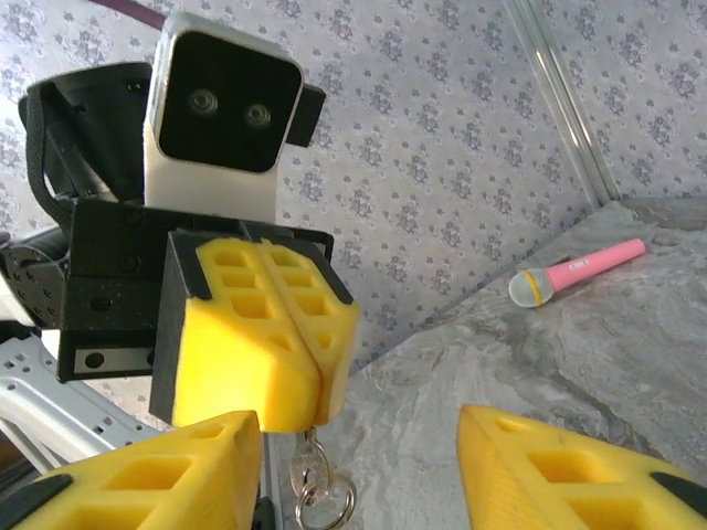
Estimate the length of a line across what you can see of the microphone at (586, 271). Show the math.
Physical span ≈ 16.1 cm
Edge pixels: (509, 294), (629, 260)
Span in pixels = √((629 − 509)² + (294 − 260)²) = 125 px
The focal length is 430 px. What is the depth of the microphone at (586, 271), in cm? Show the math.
Distance from the camera = focal length × physical span / span in pixels = 430 × 16.1 / 125 = 55.4 cm
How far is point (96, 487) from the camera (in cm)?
6.2
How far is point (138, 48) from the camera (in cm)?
61.0
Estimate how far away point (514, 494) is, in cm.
6.3
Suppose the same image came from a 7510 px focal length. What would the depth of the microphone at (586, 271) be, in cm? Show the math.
Distance from the camera = focal length × physical span / span in pixels = 7510 × 16.1 / 125 = 967.3 cm
